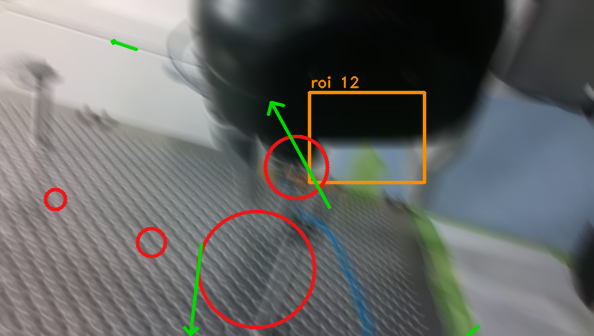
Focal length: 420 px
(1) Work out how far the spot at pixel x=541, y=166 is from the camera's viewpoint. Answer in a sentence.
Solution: It's 996 mm away.
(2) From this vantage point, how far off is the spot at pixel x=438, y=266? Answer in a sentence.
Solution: The camera is 599 mm from the spot at pixel x=438, y=266.
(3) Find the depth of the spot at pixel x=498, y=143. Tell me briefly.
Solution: 1034 mm from the camera.
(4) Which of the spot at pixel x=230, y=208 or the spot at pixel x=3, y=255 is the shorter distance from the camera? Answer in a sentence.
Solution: The spot at pixel x=3, y=255 is closer.
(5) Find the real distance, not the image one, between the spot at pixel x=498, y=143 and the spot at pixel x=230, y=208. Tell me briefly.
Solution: Around 746 mm.
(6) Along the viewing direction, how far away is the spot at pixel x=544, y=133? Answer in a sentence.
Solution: The spot at pixel x=544, y=133 sits about 1070 mm away.
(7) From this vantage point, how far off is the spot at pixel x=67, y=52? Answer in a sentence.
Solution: The camera is 1092 mm from the spot at pixel x=67, y=52.
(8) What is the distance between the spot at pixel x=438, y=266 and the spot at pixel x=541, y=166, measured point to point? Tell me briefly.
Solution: Roughly 562 mm.
